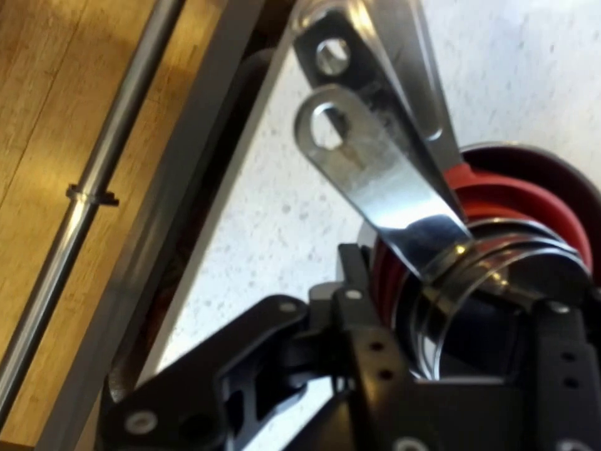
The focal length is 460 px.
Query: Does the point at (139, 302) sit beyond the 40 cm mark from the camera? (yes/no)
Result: No.
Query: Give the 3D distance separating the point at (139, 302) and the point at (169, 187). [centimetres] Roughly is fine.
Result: 7
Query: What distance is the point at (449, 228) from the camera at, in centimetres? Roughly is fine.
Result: 13
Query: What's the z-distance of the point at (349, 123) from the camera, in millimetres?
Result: 112
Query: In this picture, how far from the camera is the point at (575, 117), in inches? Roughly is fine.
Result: 12
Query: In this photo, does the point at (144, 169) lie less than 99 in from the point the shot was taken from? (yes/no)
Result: Yes.
